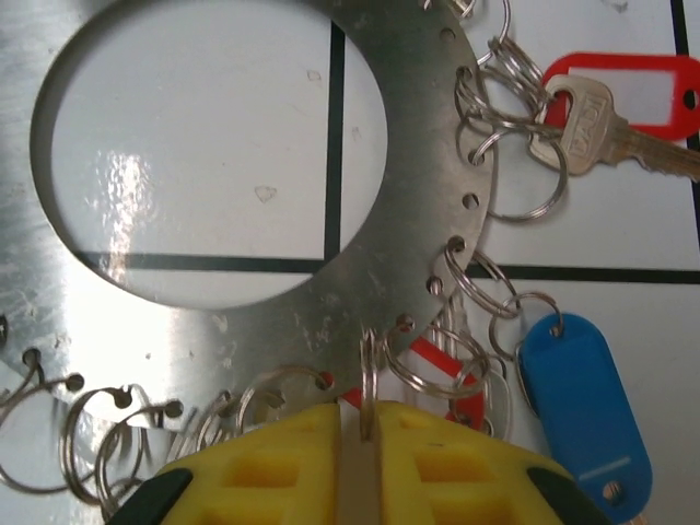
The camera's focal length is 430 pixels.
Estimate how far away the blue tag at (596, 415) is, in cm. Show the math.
Real span ≈ 2.2 cm
Endpoints: (545, 434), (628, 404)
Span in the image = √((628 − 545)² + (434 − 404)²) = 88 px
Depth = focal length × real span / span in the image = 430 × 2.2 / 88 = 10.8 cm
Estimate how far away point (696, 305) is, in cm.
11.2
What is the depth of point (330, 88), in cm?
11.5
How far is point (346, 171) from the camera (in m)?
0.111
